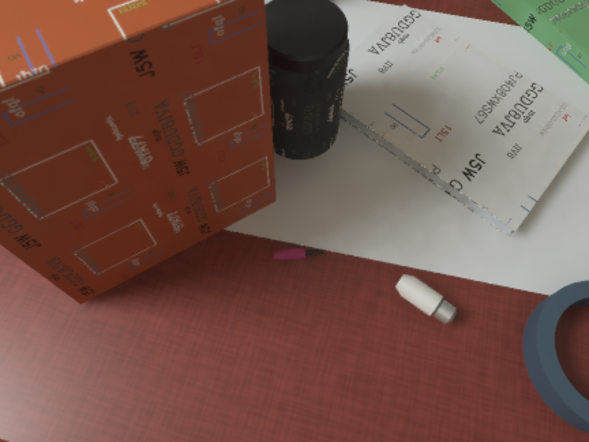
[INFO] camera range to the jar at <306, 72> (mm): 331
[INFO] sensor-to-spot at <209, 223> distance (mm): 382
[INFO] which nearer the spot at <23, 435> or the spot at <585, 123>: spot at <23, 435>
[INFO] Distance (the spot at <585, 123>, the jar at <306, 72>) (mm): 266
[INFO] distance from camera to the spot at <97, 258> (mm): 338
[INFO] far object the spot at <274, 49> vs the spot at <306, 251>: spot at <306, 251>
[INFO] the spot at <56, 370> depth from viewpoint (mm): 362
